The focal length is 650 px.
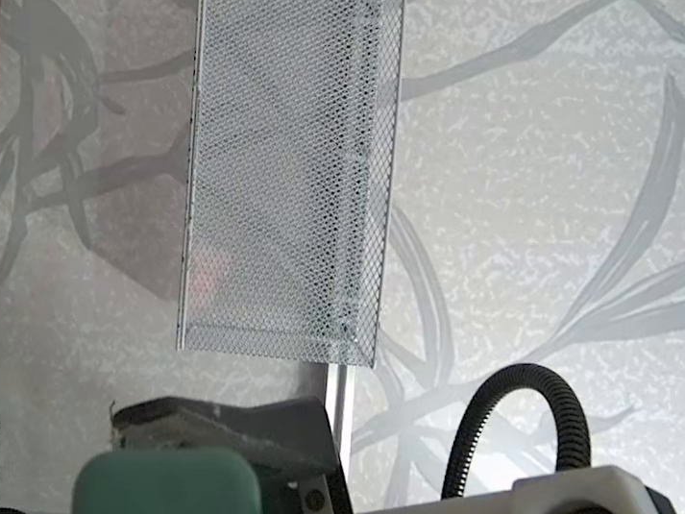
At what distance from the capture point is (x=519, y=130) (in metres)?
0.730

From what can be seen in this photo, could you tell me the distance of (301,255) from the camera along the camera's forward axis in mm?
611

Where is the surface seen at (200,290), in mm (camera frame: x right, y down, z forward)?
(-131, 29, 580)

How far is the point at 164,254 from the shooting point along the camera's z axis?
2.200 feet

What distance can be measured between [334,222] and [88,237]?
260 mm

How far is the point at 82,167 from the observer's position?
2.093ft

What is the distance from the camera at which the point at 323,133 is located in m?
0.621

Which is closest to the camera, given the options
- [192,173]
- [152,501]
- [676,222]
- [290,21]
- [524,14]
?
[152,501]

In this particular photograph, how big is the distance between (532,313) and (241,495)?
701mm

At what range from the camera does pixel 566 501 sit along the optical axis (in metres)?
0.192

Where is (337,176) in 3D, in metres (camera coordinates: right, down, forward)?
(-0.009, -0.072, 0.625)

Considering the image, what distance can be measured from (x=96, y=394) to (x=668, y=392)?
60.7 centimetres

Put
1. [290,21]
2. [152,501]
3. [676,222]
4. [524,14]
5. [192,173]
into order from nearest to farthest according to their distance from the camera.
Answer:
1. [152,501]
2. [192,173]
3. [290,21]
4. [524,14]
5. [676,222]

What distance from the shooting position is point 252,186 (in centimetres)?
60.4

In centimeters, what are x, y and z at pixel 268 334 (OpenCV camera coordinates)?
(-7.1, 6.5, 59.8)

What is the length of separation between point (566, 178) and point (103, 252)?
1.610ft

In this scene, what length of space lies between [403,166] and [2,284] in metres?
0.443

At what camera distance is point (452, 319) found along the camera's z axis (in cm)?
74.4

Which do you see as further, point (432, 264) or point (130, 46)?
point (432, 264)

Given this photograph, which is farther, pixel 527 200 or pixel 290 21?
pixel 527 200

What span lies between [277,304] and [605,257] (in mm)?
365

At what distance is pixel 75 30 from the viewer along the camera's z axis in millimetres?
617

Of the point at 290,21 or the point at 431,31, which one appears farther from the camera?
the point at 431,31
